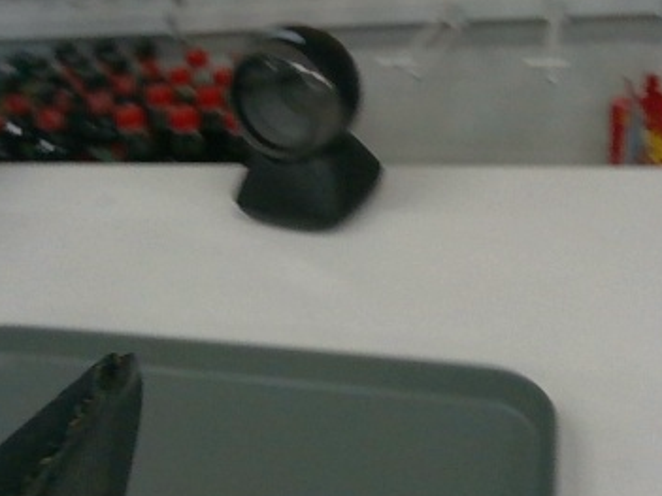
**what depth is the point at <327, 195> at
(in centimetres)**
53.0 centimetres

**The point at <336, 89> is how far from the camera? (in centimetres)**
49.7 centimetres

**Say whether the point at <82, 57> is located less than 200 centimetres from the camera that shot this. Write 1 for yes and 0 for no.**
1

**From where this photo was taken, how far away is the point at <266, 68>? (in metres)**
0.516 metres

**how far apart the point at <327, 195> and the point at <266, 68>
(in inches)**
3.8 inches

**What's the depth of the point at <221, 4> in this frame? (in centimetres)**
105.1 centimetres

